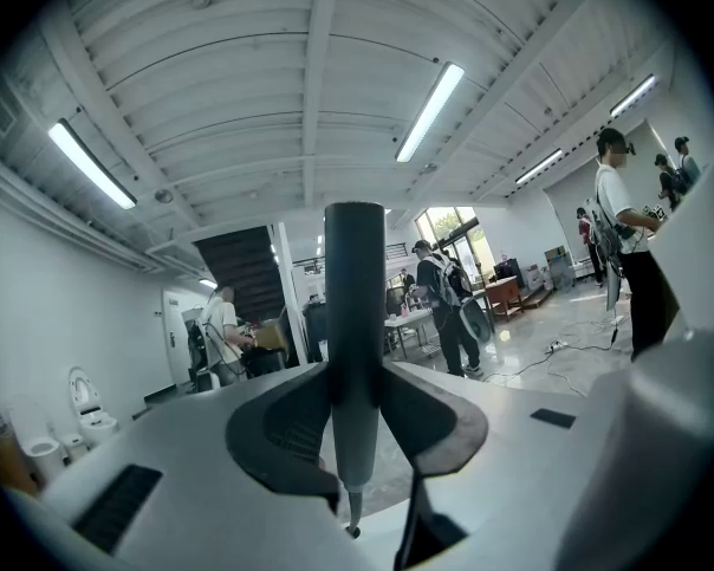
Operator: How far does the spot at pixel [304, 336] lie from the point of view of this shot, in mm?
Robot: Approximately 3989mm.
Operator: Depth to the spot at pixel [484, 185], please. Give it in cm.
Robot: About 482.4cm from the camera.
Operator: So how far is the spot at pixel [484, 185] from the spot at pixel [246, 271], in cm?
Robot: 820.5cm or so.
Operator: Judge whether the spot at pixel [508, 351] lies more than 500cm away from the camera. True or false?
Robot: false
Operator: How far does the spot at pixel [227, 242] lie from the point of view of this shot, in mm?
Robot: Around 3927mm.
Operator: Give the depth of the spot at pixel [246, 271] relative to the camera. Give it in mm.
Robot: Maybe 4716mm.
